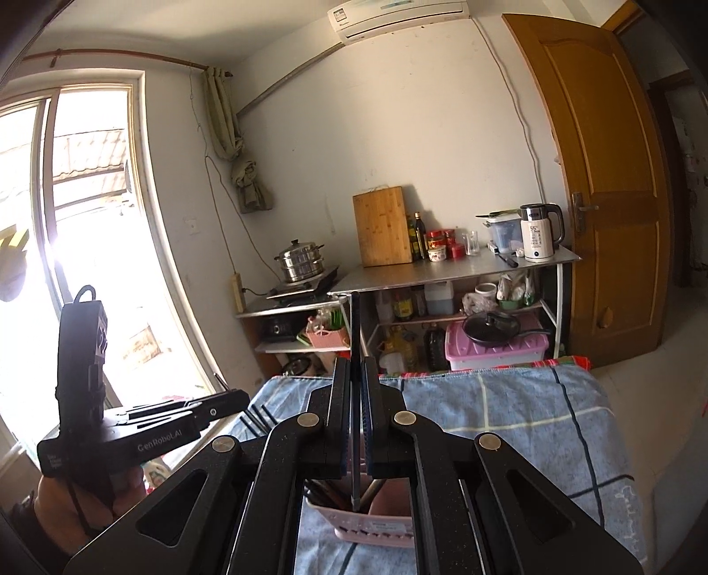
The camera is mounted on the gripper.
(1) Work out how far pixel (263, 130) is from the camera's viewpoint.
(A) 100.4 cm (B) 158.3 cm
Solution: B
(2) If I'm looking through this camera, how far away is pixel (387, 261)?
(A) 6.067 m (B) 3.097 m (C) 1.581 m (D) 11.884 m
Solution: C
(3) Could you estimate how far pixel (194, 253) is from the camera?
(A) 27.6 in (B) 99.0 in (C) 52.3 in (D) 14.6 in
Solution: C
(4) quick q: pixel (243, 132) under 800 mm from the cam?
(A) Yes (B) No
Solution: B
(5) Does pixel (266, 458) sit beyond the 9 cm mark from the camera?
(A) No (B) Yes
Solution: A
